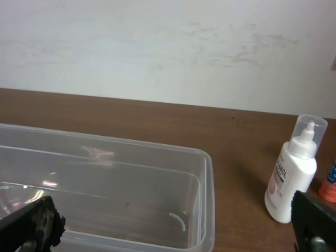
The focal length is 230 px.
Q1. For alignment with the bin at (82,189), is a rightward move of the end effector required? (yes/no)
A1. no

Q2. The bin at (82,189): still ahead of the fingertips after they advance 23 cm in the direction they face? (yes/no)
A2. no

